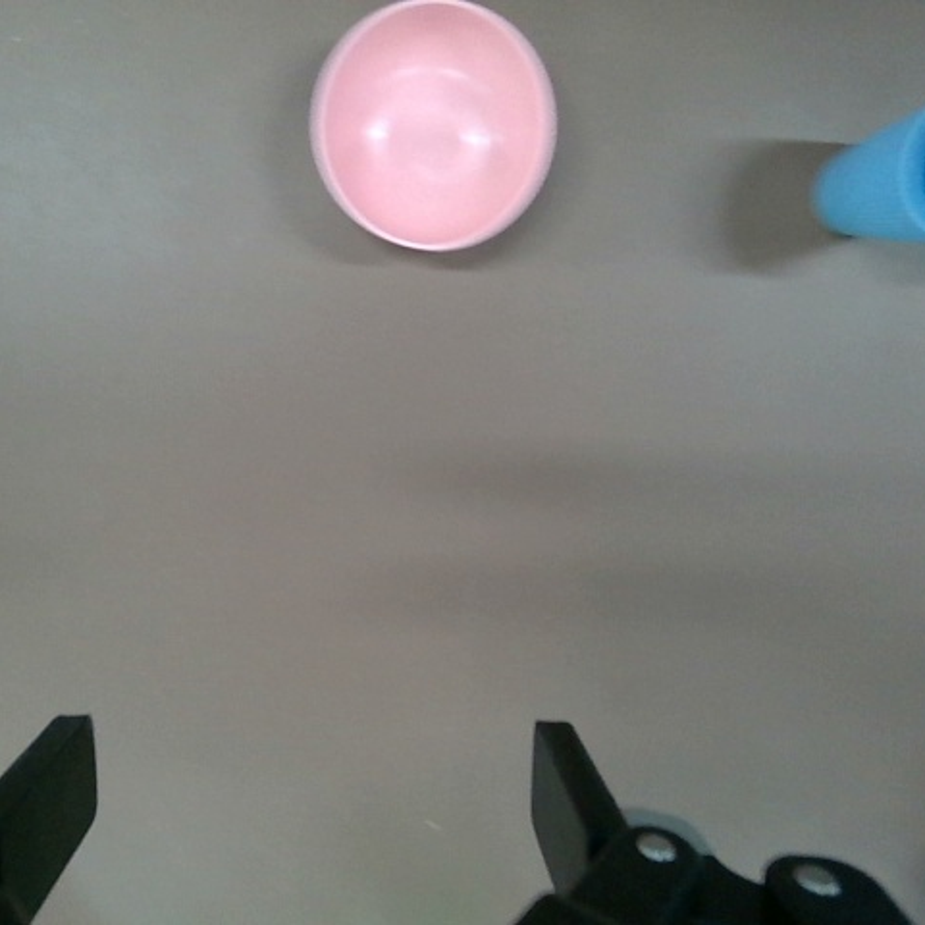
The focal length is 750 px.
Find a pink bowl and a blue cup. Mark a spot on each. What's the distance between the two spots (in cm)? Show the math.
Pink bowl: pixel (432, 110), depth ~ 46.2 cm
Blue cup: pixel (908, 184), depth ~ 39.1 cm
Offset in the image plane ~ 25.6 cm
Depth offset = 46.2 - 39.1 = 7.1 cm
Total distance = sqrt(offset in the image plane**2 + depth offset**2) = sqrt(25.6**2 + 7.1**2) = 26.6 cm
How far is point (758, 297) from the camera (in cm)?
50.2
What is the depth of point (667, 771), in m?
0.58
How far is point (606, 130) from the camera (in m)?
0.48
